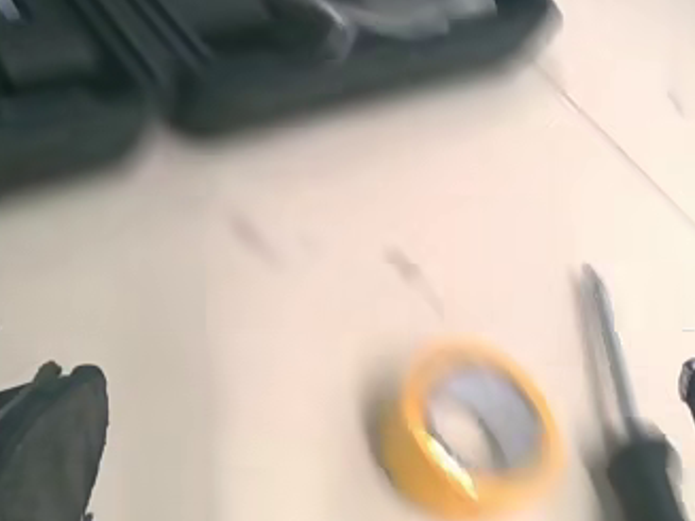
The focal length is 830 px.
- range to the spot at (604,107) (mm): 373
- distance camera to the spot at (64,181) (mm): 231
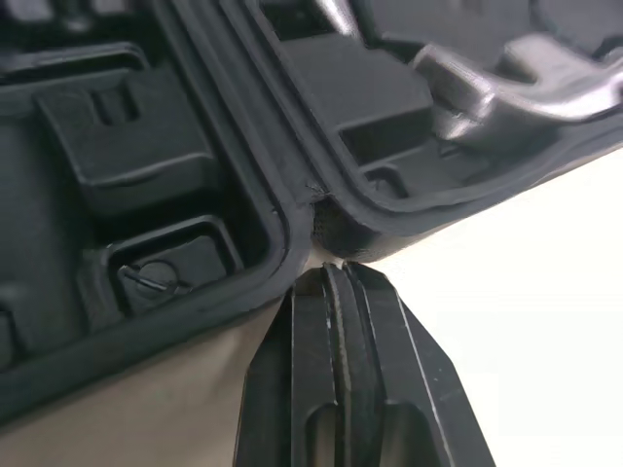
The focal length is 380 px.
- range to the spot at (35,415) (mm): 61
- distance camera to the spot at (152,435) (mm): 82
